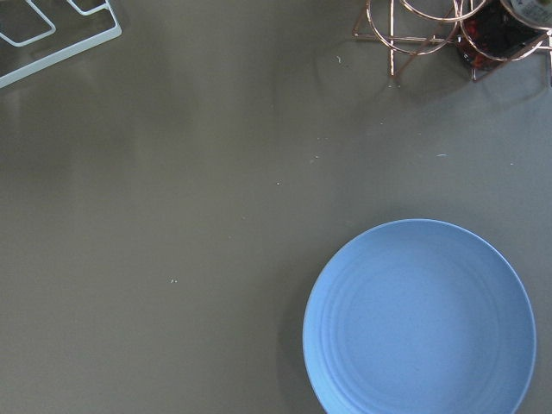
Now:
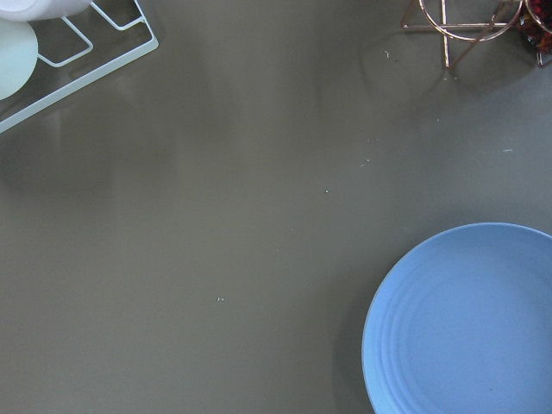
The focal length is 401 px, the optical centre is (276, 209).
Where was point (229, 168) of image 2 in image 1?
[186, 157]
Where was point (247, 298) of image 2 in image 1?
[198, 281]
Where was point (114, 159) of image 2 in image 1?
[72, 142]
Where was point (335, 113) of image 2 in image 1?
[289, 111]
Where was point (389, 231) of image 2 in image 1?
[333, 223]
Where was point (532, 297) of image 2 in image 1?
[456, 287]
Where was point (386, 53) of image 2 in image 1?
[338, 58]
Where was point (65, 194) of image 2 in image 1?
[19, 173]
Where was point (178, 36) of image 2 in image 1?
[142, 26]
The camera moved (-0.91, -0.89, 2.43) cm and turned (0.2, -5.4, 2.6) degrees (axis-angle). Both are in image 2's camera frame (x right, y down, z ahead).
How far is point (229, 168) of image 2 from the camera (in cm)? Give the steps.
Match in image 1: (186, 157)
Lens distortion: small
Without the rotation = (186, 157) rotated by (-0.2, 5.4, -2.6) degrees = (223, 162)
Disparity in x = 223 - 229 = -6 px, too small to triangulate
Estimated depth ~ 38.8 cm
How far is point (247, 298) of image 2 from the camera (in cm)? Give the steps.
Match in image 1: (198, 281)
Lens distortion: small
Without the rotation = (198, 281) rotated by (-0.2, 5.4, -2.6) degrees = (240, 284)
Disparity in y = 284 - 298 = -14 px
Pixels from centre = 284 - 209 = 75 px
Depth = (focal length * move down - pixels from centre * move ahead) / disparity = (401 * (-0.89) - 75 * 2.43) / (-14) = (-356.89 - 182.25) / (-14) = -539.14 / (-14) = 38.5 cm
